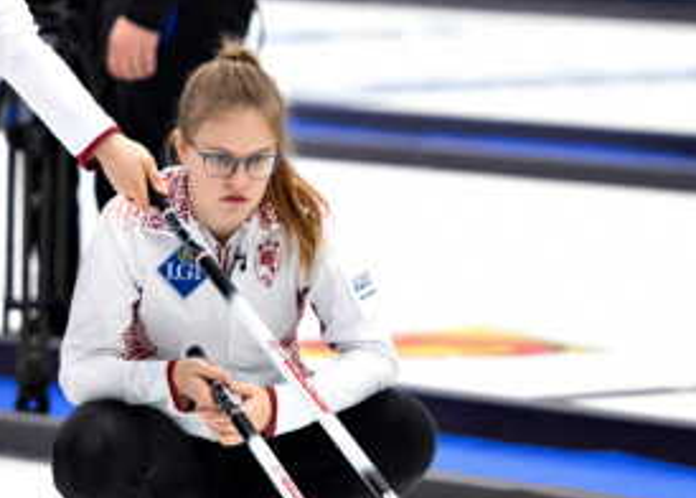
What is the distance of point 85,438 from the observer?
877 centimetres

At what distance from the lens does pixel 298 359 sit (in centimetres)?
893

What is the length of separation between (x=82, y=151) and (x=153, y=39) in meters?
3.00

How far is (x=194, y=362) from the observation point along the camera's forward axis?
28.6 ft

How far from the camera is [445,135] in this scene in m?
21.8

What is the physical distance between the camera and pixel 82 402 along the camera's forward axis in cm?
904

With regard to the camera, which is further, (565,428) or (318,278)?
(565,428)

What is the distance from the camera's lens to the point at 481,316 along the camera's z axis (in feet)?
48.8

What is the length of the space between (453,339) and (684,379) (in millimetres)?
1143

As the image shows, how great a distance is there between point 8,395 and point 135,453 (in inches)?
168

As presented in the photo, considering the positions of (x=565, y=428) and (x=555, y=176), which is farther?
(x=555, y=176)

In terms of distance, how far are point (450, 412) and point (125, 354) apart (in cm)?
317

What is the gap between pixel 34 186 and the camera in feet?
40.3

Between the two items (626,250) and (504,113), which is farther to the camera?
(504,113)

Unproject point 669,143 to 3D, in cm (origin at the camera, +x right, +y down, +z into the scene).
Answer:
(112, -37, 2087)

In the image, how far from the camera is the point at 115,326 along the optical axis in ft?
29.6

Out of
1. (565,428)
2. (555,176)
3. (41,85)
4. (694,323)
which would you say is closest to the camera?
(41,85)

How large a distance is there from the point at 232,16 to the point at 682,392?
151cm

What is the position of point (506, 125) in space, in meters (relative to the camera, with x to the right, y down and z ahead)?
(0.57, -0.45, 21.68)

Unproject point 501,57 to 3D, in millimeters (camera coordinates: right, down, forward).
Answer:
(675, -842, 26352)

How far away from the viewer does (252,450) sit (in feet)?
28.3

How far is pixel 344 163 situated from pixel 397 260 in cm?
415

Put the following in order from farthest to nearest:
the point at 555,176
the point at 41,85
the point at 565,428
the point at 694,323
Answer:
the point at 555,176 > the point at 694,323 > the point at 565,428 > the point at 41,85
